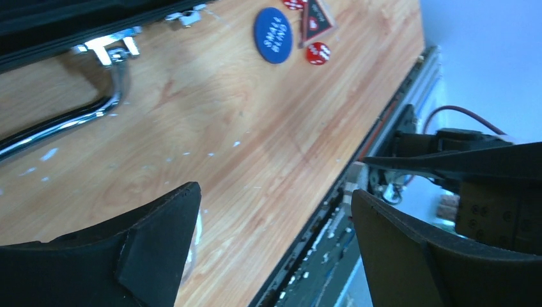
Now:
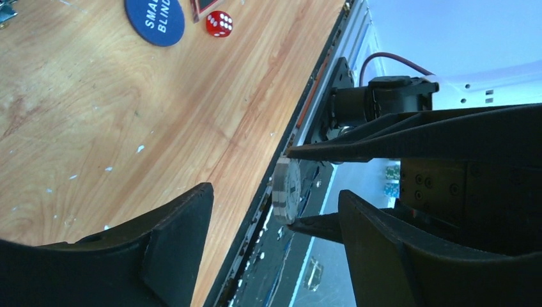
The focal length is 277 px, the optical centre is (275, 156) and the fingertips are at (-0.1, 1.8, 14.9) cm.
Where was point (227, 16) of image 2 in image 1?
[327, 48]
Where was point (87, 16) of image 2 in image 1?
[228, 29]
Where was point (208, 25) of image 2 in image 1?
[308, 53]
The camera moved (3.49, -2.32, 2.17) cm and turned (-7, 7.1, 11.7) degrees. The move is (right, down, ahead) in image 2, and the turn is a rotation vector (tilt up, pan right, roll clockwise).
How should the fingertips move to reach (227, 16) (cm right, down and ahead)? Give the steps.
Same point in image 1: (327, 48)
Lens distortion: small
Without the rotation = (327, 48) rotated by (7, -7.1, -11.7) degrees = (267, 3)
Disparity in x = 267 - 227 = 40 px
Pixels from centre = 267 - 275 = -8 px
Depth = (focal length * move right - pixels from centre * move ahead) / disparity = (277 * 3.49 - (-8) * 2.17) / 40 = (966.73 - (-17.36)) / 40 = 984.09 / 40 = 24.6 cm
Right of the camera: about -4.3 cm
Down from the camera: about -12.6 cm
From the fingertips = (right, down, depth) - fingertips = (-4.3, -12.6, 24.6) - (-0.1, 1.8, 14.9) = (-4.2, -14.4, 9.7) cm
Between the fingers? no
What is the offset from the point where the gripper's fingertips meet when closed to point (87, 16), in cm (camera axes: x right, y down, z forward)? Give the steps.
Same point in image 1: (228, 29)
Lens distortion: small
Without the rotation = (228, 29) rotated by (7, -7.1, -11.7) degrees = (156, -3)
Disparity in x = 156 - 87 = 69 px
Pixels from centre = 156 - 275 = -119 px
Depth = (focal length * move right - pixels from centre * move ahead) / disparity = (277 * 3.49 - (-119) * 2.17) / 69 = (966.73 - (-258.23)) / 69 = 1224.96 / 69 = 17.8 cm
Right of the camera: about -12.3 cm
Down from the camera: about -9.2 cm
From the fingertips = (right, down, depth) - fingertips = (-12.3, -9.2, 17.8) - (-0.1, 1.8, 14.9) = (-12.2, -11.0, 2.9) cm
Between the fingers? no
